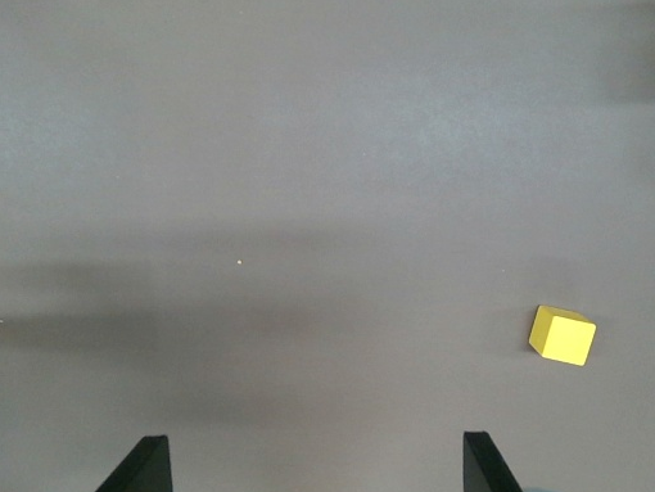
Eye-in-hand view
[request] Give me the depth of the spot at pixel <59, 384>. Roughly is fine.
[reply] 0.64 m
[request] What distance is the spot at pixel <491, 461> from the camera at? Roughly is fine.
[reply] 0.12 m
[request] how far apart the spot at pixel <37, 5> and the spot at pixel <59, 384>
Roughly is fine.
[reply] 0.45 m
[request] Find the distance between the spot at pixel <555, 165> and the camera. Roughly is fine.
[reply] 0.55 m
